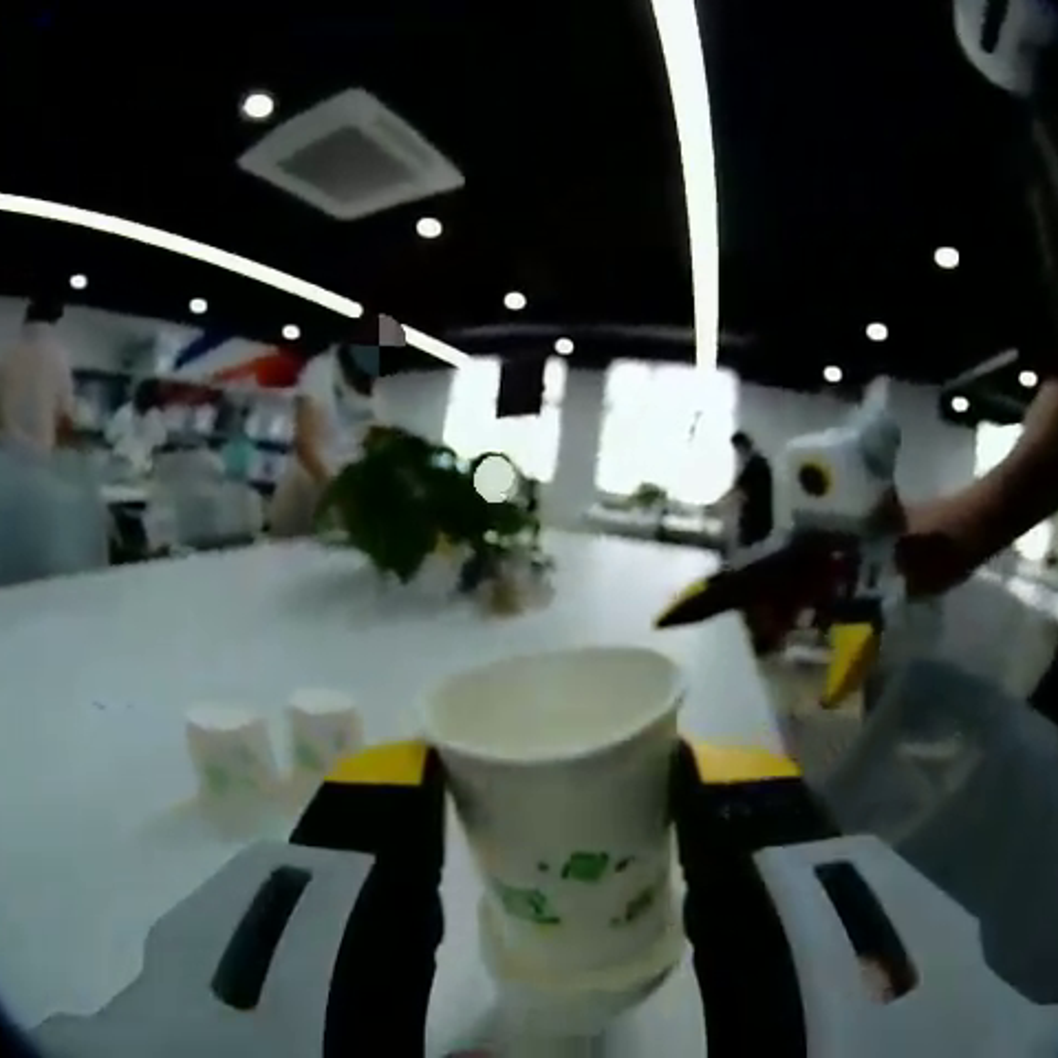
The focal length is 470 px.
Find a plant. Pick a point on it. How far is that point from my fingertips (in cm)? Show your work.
Where the fingertips would meet: at (538, 723), depth ≈ 12.4 cm
Plant: at (404, 501), depth ≈ 70.1 cm
Ahead = object depth - fingertip depth = 70.1 - 12.4 = 57.7 cm
Right of the fingertips ≈ -21.8 cm
Down from the fingertips ≈ -11.3 cm
Straight-line distance = √(ahead² + right² + down²) = √(57.7² + (-21.8)² + (-11.3)²) = 62.7 cm
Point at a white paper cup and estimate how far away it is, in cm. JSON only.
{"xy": [527, 794], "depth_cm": 8.1}
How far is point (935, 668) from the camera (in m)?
0.266
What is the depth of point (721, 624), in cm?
85.2
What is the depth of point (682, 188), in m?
2.320
